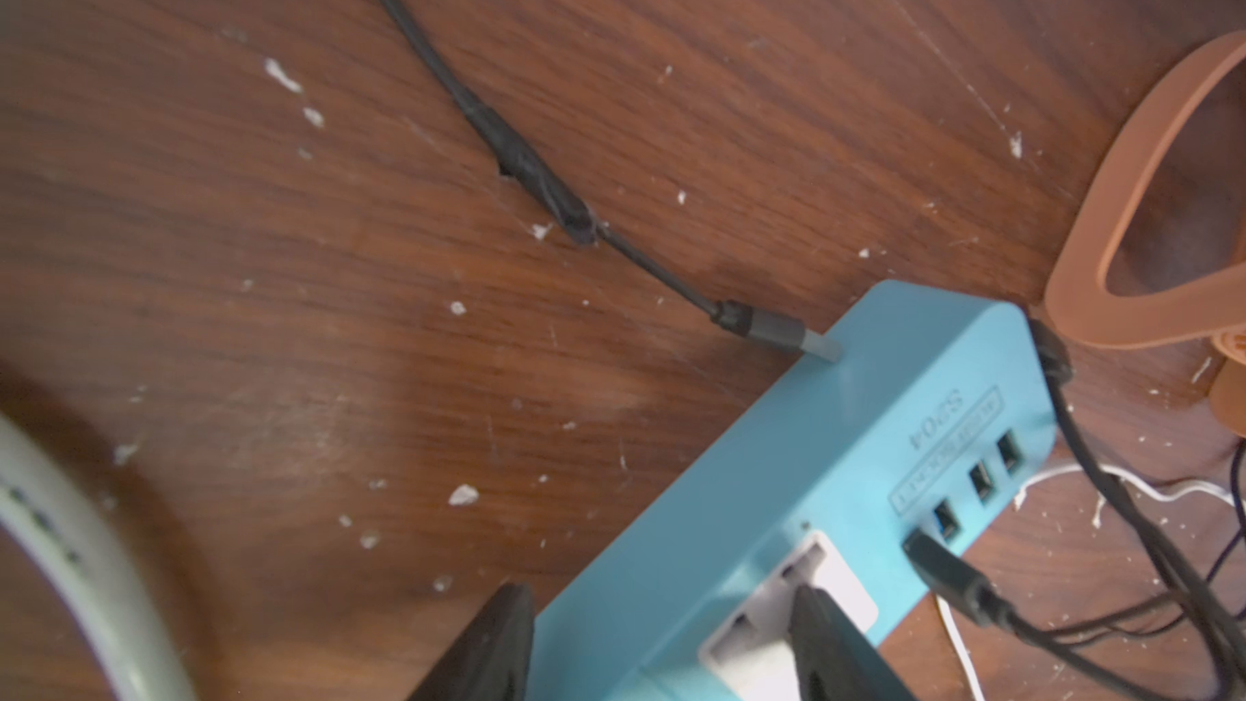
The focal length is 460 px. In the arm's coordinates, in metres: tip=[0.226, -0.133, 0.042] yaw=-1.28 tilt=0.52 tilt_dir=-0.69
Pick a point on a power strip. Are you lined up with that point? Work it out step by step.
Power strip: at (896, 441)
Spot straight below the gripper: (656, 578)
Error right in the image ≈ 0.048 m
Error up in the image ≈ 0.025 m
Image right, in the arm's axes = (cos(yaw), sin(yaw)) = (cos(-1.28), sin(-1.28)) = (0.287, -0.958)
Image up, in the arm's axes = (-sin(yaw), cos(yaw)) = (0.958, 0.287)
Move = error right * image right + error up * image up = 0.048 * (0.287, -0.958) + 0.025 * (0.958, 0.287) = (0.038, -0.039) m
Target = tip + move = (0.226, -0.133) + (0.038, -0.039) = (0.264, -0.172) m
Length of the move = sqrt(0.038^2 + (-0.039)^2) = 0.054 m
Lined up (within 0.02 m)? 0.054 >= 0.02, so no
